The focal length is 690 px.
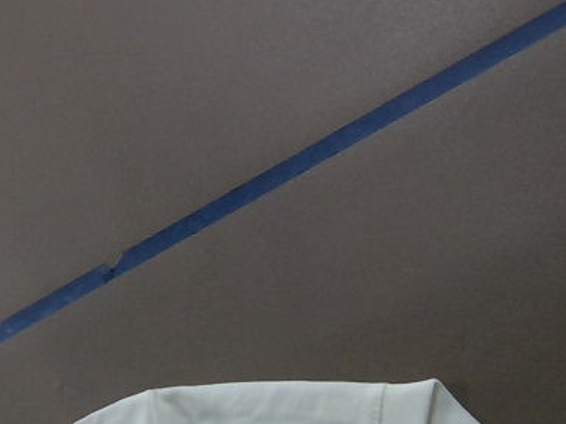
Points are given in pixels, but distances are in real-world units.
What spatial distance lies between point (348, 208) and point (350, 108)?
48mm

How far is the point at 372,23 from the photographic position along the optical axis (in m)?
0.33

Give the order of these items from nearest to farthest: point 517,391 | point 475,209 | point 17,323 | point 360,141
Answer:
point 517,391
point 475,209
point 360,141
point 17,323

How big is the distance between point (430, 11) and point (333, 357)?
166 mm

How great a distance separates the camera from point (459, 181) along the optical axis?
11.97 inches

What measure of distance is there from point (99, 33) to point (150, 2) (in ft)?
0.11

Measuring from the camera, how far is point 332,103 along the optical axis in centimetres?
33.1

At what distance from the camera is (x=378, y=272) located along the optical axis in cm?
30.5

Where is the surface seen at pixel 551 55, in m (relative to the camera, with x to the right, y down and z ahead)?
(0.117, -0.068, 0.305)

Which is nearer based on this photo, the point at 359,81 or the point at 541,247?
the point at 541,247

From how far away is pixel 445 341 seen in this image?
290mm

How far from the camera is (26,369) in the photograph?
13.58 inches

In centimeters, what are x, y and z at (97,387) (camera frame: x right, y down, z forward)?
(-9.0, 8.5, 33.2)

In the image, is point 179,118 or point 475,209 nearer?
point 475,209

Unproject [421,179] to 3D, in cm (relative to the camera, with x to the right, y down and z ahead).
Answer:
(6.2, -1.4, 30.9)

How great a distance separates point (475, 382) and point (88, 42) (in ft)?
0.87

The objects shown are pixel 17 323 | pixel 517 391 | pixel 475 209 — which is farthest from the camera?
pixel 17 323

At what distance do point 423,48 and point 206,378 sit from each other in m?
0.18

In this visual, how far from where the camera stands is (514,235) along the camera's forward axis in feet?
0.96

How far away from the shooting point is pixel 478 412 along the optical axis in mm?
280

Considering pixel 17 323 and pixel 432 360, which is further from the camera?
pixel 17 323

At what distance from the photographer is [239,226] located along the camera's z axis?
33.0cm

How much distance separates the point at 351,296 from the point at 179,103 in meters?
0.13
